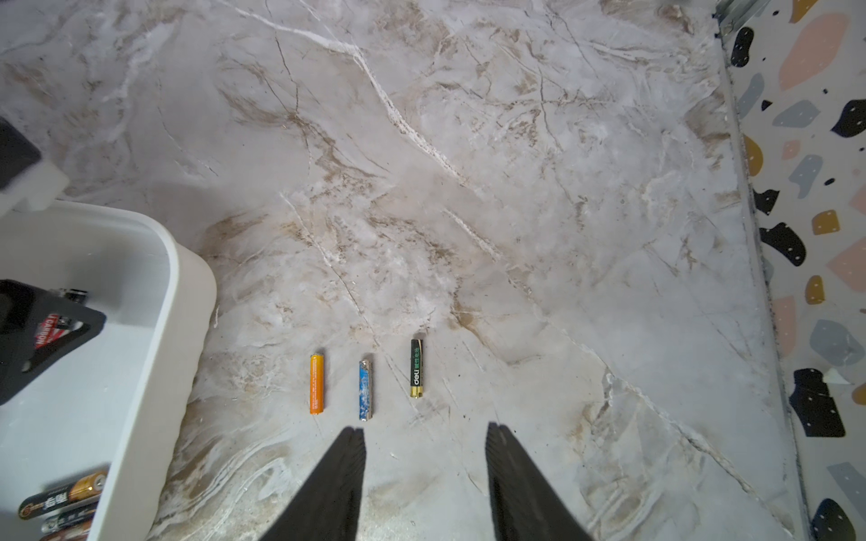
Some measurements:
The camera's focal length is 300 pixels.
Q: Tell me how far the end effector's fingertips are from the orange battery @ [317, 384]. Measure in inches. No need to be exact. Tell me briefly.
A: Something like 7 inches.
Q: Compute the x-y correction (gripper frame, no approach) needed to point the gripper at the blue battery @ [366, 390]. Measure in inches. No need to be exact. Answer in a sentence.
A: The alignment correction needed for the blue battery @ [366, 390] in the gripper's frame is 2 inches to the left and 4 inches down.
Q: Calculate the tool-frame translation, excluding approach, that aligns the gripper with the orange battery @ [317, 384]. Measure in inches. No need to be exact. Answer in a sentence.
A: It's 4 inches to the left and 4 inches down in the gripper's frame.
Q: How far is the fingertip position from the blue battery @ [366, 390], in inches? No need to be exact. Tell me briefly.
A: About 6 inches from the blue battery @ [366, 390].
